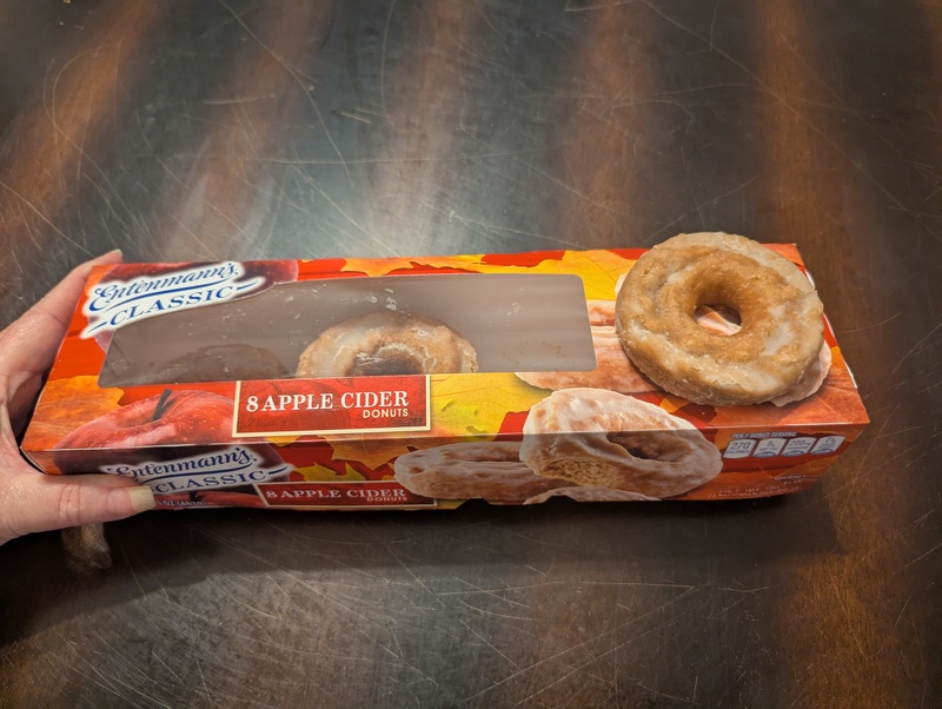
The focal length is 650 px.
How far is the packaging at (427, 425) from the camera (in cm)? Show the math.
Edge pixels: (37, 404), (854, 377)
True size: about 37.6 cm
Apparent size = sqrt((854 - 37)^2 + (404 - 377)^2) = 817 px
Depth = focal length * true size / apparent size = 650 * 37.6 / 817 = 29.9 cm
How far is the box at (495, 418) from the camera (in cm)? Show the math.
Edge pixels: (37, 397), (853, 376)
True size: about 37.6 cm
Apparent size = sqrt((853 - 37)^2 + (397 - 376)^2) = 816 px
Depth = focal length * true size / apparent size = 650 * 37.6 / 816 = 30.0 cm
